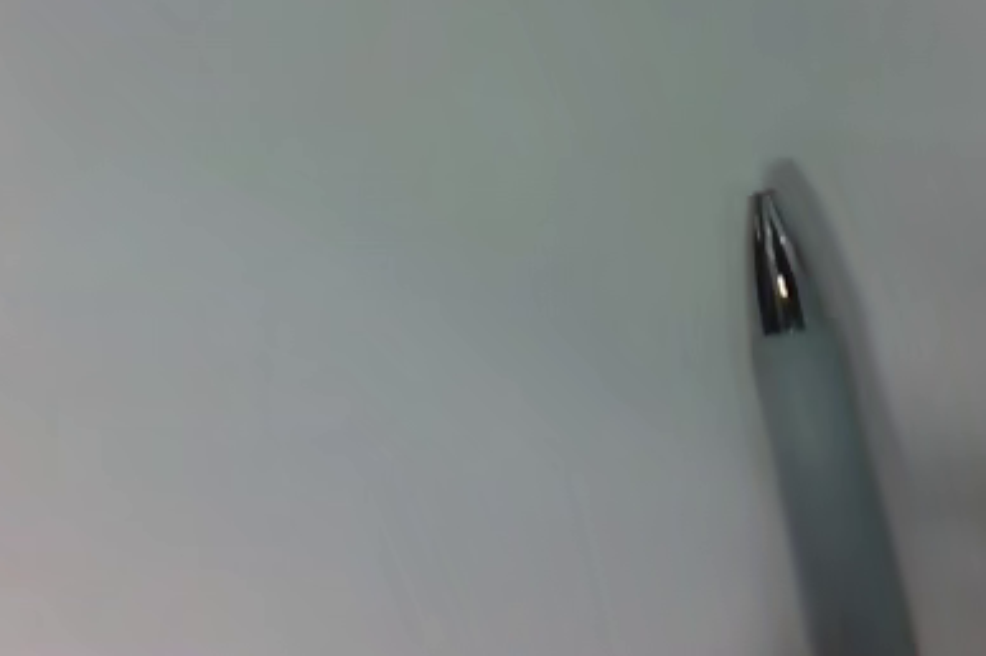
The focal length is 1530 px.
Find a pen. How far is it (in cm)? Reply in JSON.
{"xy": [827, 499], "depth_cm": 17.4}
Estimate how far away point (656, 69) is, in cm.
18.4
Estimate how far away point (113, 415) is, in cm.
18.6
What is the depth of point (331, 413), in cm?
18.4
